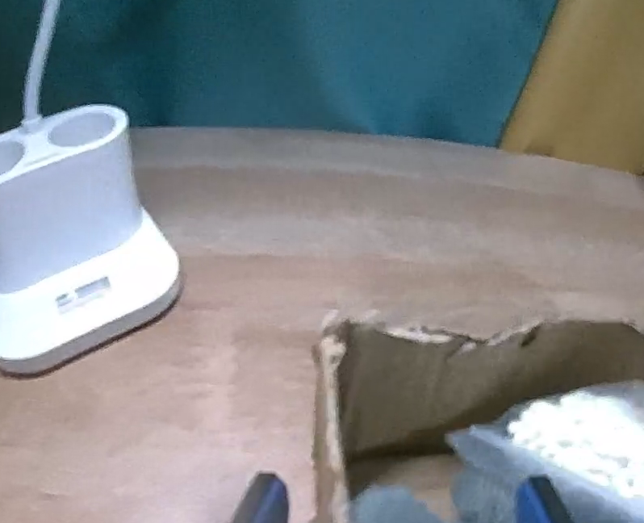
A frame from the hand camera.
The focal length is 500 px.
Q1. Next: the point at 587,158 or the point at 353,42, which is closer to the camera?
A1. The point at 353,42

Q2. Next: the point at 18,204 or the point at 164,520, which is closer to the camera?
A2. The point at 164,520

Q3. Next: the point at 142,66 or the point at 349,354, which is closer to the camera?
A3. The point at 349,354

Q4. What distance is the point at 132,60 from the camera at in inches?
A4. About 13.0 inches

Q5. What's the as-the-crow-flies distance from the point at 132,60 to the point at 164,520 in inches?
A5. About 12.4 inches

